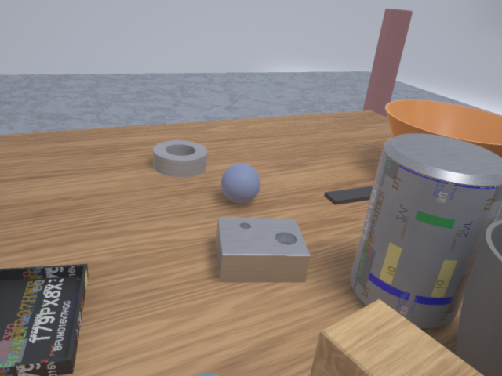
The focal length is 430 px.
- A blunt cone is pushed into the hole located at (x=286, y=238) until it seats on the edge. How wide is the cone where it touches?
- approximately 1.7 centimeters
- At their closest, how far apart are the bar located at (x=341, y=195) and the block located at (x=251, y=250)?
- approximately 8.9 centimeters
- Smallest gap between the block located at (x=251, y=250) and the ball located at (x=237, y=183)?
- approximately 5.1 centimeters
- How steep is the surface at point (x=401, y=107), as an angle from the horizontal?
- approximately 65°
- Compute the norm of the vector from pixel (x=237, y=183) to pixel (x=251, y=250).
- approximately 9.9 centimeters
